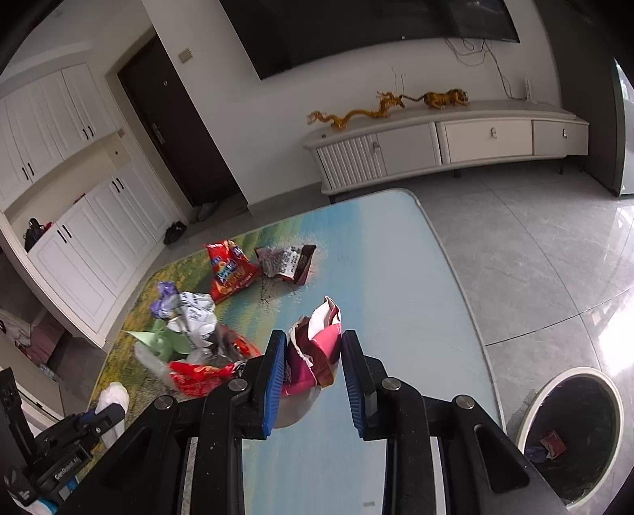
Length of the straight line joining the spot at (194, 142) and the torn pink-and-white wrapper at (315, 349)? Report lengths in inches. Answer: The straight-line distance between the spot at (194, 142) and the torn pink-and-white wrapper at (315, 349) is 97.4 inches.
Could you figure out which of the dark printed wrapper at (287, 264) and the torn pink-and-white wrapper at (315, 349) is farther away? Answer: Of the dark printed wrapper at (287, 264) and the torn pink-and-white wrapper at (315, 349), the one with the larger depth is the dark printed wrapper.
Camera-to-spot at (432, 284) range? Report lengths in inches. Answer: The spot at (432, 284) lies at roughly 8.6 inches from the camera.
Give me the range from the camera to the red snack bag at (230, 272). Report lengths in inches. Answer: The photo places the red snack bag at (230, 272) at a depth of 12.8 inches.
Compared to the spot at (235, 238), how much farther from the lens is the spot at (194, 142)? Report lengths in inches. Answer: From the camera, the spot at (194, 142) is more distant than the spot at (235, 238) by 60.2 inches.
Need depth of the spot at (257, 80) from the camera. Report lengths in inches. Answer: In this image, the depth of the spot at (257, 80) is roughly 44.2 inches.
